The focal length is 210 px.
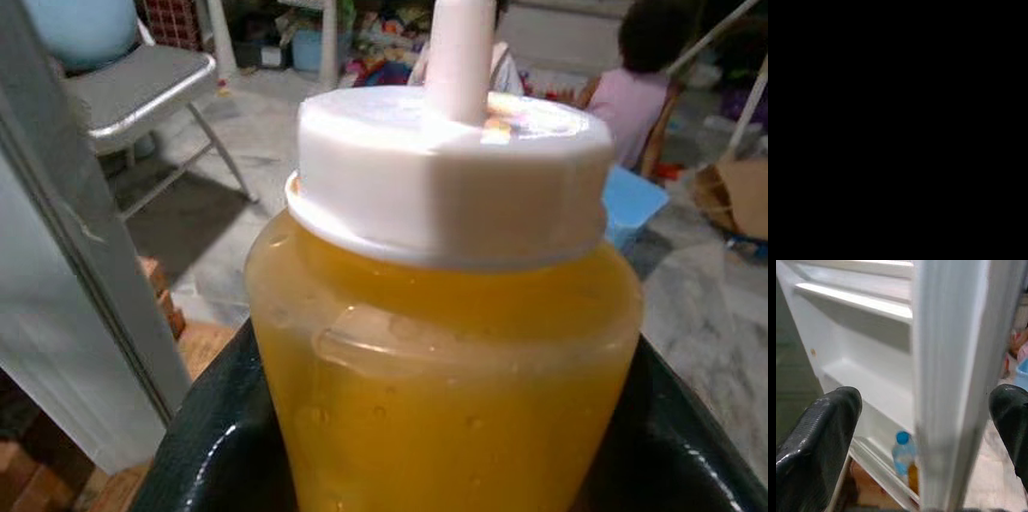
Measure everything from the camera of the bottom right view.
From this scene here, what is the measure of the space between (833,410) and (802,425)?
0.01 meters

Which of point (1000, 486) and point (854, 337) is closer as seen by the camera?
point (854, 337)

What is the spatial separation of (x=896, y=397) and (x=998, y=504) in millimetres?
746

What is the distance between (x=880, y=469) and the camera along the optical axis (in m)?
0.63

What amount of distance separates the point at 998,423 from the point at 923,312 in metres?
0.14

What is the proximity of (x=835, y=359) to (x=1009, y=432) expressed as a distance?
514 millimetres

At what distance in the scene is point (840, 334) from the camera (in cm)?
52.5

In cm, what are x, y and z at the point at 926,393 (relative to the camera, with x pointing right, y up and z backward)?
(3.0, -0.9, -25.7)

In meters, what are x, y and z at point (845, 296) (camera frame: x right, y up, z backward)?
(-0.091, 0.143, -0.345)

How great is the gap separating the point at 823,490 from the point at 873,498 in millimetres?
959

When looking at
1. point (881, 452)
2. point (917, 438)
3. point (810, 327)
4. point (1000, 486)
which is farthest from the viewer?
point (1000, 486)

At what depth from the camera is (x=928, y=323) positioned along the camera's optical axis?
0.669 feet

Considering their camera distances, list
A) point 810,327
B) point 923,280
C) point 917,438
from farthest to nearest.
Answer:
point 810,327
point 917,438
point 923,280

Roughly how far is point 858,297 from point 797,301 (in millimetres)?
167

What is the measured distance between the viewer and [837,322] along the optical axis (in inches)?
19.87

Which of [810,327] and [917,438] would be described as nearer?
[917,438]

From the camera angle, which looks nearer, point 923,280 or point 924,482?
point 923,280

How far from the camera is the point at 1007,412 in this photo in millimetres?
87

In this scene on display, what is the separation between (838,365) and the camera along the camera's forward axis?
0.55m

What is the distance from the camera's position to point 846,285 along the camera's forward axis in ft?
1.22

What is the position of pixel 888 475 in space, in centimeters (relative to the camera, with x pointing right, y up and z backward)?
(-3.6, -24.9, -59.8)

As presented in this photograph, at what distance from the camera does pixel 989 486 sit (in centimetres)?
91.7

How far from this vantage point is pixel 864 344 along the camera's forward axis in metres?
0.48
